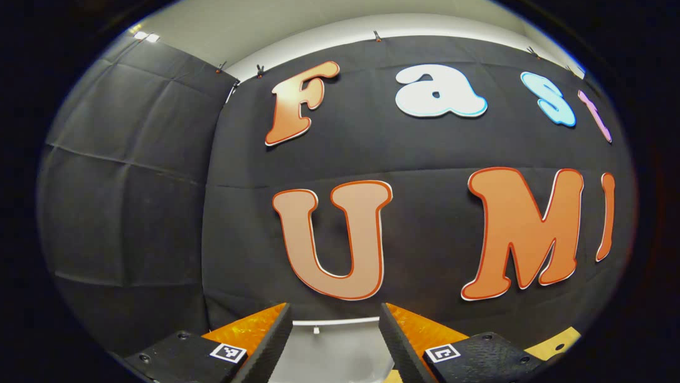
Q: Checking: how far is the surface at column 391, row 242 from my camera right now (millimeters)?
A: ~418 mm
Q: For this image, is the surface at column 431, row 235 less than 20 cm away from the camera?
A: no
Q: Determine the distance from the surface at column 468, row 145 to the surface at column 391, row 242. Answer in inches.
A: ~12.3 in
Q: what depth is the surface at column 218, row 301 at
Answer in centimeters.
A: ~51.8 cm
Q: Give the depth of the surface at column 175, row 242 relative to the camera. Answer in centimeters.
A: ~47.8 cm
